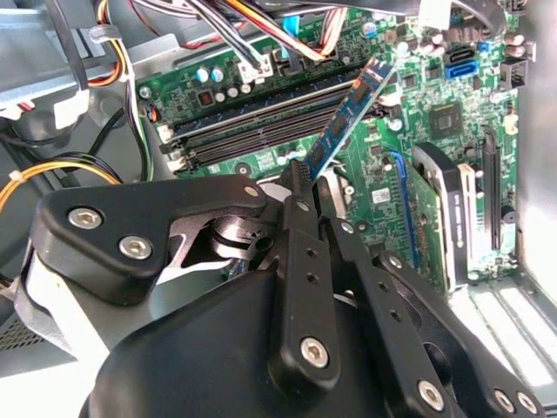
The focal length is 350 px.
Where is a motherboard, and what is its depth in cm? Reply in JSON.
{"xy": [422, 176], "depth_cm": 21.7}
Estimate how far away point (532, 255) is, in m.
0.274
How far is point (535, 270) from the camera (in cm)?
27.6
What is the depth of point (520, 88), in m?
0.226
